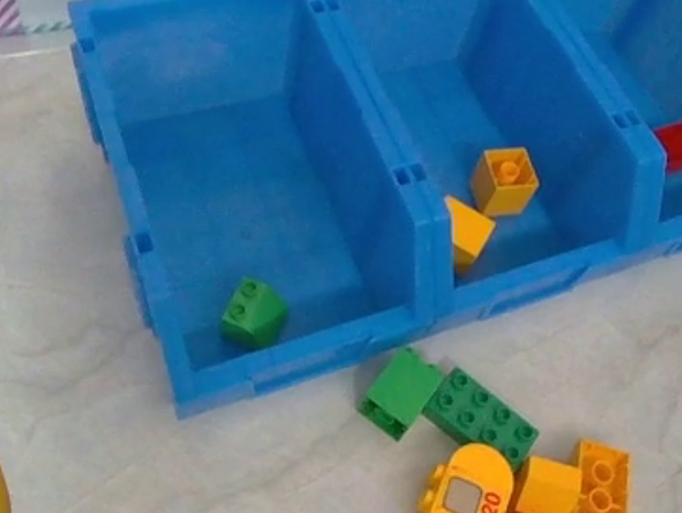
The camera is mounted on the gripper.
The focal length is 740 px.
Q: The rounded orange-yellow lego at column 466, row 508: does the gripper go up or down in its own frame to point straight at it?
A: Down.
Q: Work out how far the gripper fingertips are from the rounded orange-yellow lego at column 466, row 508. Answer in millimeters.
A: Approx. 338 mm.
